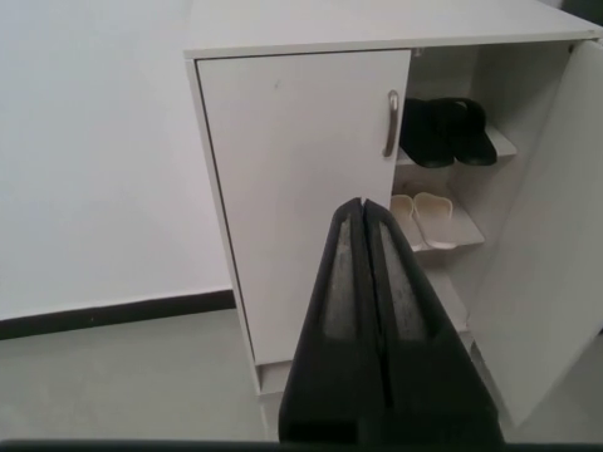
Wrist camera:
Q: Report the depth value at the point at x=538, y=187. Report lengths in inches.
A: Maybe 22.5 inches.
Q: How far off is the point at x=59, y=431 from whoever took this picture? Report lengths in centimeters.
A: That's 81.5 centimeters.
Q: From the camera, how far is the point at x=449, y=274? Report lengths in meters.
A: Somewhere near 0.901 meters.
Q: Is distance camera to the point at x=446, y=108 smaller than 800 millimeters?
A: Yes.
